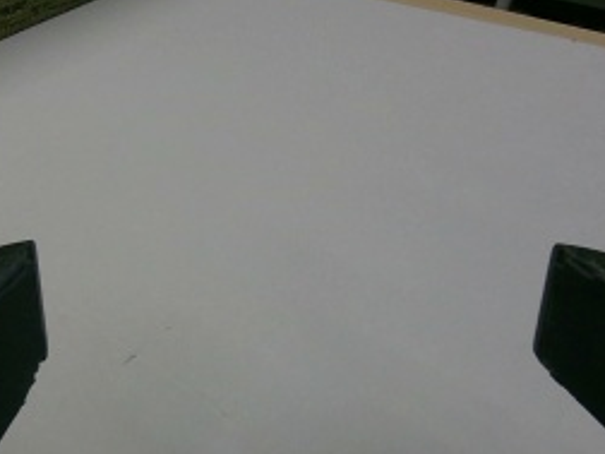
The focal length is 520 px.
**Give me the depth of the surface at (121, 447).**
Roughly 6.6 inches.

**Report the depth value at the surface at (488, 130).**
Roughly 12.5 inches from the viewpoint.

**How far is the surface at (320, 22) located from the surface at (488, 130)?**
Somewhere around 6.8 inches.

